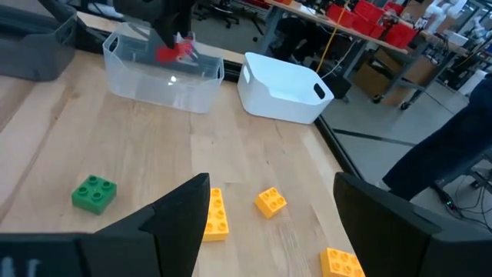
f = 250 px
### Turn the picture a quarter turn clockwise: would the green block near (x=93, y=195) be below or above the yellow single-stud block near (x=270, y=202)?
above

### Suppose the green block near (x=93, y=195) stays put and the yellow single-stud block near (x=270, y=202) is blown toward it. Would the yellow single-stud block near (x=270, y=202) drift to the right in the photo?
no

